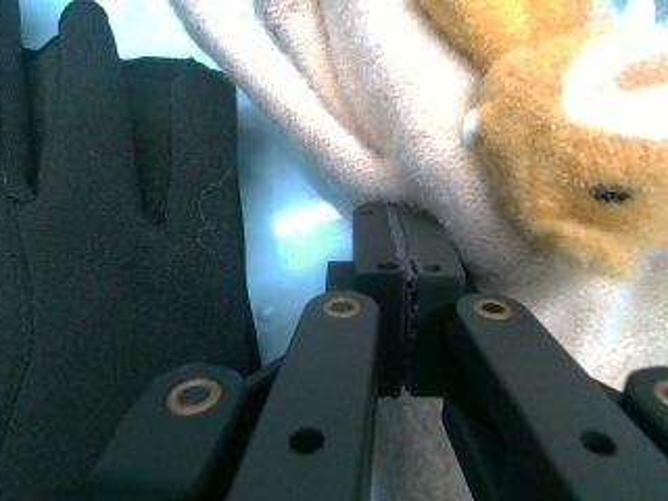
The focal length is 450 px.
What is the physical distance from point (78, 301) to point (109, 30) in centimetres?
5.9

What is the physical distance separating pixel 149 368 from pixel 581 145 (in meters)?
0.089

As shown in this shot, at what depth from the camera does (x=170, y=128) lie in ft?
0.336

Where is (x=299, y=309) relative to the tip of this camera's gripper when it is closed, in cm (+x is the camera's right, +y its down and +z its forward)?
(-2.5, 1.3, 0.7)

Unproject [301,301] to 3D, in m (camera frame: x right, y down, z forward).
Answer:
(-0.008, 0.013, 0.118)

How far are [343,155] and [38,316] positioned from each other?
68mm

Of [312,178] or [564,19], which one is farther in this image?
[312,178]

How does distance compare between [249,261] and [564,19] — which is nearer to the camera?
[564,19]

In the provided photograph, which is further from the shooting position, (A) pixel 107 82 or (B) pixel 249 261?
(B) pixel 249 261

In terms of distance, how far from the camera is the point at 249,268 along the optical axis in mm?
119

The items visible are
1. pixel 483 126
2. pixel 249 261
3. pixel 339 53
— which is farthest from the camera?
pixel 249 261

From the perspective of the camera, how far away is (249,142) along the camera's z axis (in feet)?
0.398

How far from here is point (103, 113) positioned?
98mm

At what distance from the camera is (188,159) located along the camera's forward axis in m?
0.101

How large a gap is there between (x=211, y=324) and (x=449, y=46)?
74mm

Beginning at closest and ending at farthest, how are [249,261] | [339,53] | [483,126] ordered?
[483,126]
[339,53]
[249,261]

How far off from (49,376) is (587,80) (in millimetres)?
109

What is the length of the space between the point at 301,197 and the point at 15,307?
66 millimetres

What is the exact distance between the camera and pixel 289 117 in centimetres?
9.8

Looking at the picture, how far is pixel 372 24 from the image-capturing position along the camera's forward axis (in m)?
0.086

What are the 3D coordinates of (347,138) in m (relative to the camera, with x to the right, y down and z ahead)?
(0.003, -0.022, 0.091)

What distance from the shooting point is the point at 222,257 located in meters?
0.101

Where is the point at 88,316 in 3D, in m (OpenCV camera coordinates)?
(-0.049, 0.013, 0.094)

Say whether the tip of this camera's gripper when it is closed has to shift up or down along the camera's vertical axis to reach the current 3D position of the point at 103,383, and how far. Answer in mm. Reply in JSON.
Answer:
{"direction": "down", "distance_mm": 25}

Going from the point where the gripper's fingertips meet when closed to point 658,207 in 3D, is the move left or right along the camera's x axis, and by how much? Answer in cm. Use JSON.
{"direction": "right", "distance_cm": 2.9}

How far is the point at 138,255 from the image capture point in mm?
97

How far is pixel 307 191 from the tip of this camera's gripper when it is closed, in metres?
0.031
